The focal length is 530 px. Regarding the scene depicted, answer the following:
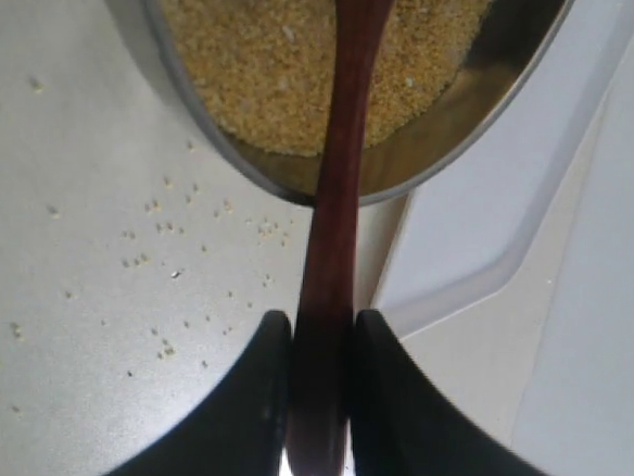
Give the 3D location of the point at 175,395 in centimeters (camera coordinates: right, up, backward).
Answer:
(-5.9, -6.6, -23.1)

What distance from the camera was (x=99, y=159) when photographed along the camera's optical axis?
0.500 feet

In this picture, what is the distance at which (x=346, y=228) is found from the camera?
11.1 centimetres

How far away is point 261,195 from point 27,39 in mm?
97

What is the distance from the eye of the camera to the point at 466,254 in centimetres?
36.7

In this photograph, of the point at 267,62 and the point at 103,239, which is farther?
the point at 103,239

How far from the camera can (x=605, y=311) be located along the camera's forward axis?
541 millimetres

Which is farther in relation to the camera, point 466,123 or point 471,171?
point 471,171

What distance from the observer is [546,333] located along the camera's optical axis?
0.636 metres

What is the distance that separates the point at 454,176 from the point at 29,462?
235 millimetres

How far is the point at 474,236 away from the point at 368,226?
0.124 metres

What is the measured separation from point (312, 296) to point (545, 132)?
30.1cm

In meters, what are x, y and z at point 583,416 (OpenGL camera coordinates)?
(0.319, -0.213, -0.656)

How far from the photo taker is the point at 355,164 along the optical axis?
0.112 metres

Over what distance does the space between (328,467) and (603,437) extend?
0.665m

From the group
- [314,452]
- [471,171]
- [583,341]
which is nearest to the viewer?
[314,452]

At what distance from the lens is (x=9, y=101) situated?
0.129 meters

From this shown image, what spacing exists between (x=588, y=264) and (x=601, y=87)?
0.708 ft

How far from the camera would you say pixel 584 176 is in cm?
46.5

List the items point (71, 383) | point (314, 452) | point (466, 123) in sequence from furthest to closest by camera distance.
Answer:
point (71, 383) > point (466, 123) > point (314, 452)

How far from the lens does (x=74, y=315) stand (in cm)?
17.5

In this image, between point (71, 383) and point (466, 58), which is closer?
point (466, 58)

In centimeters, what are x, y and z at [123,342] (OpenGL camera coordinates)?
(-6.9, -3.7, -19.6)
